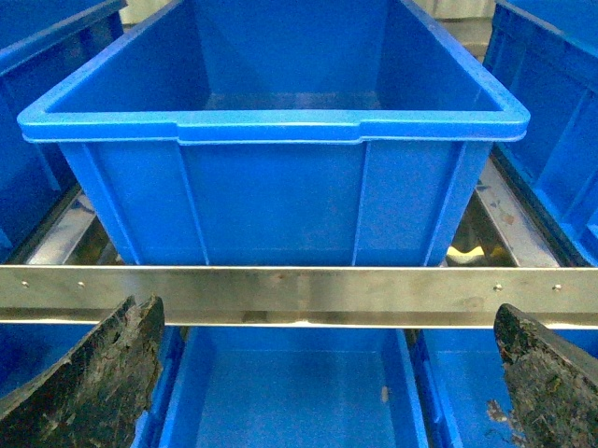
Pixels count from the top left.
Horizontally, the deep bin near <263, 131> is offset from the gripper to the left.
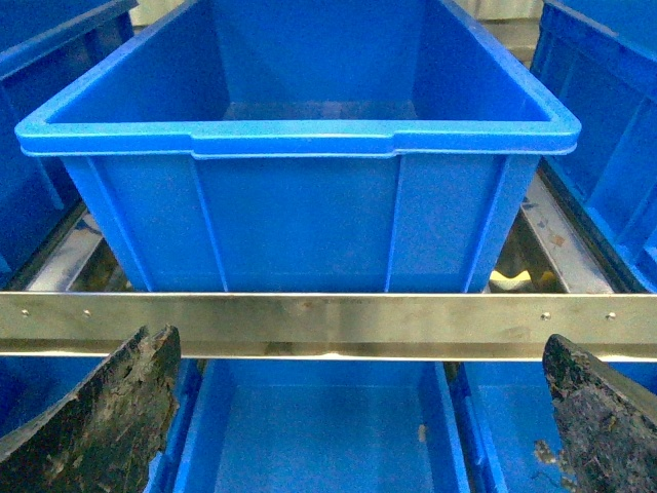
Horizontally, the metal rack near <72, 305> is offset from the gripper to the left.
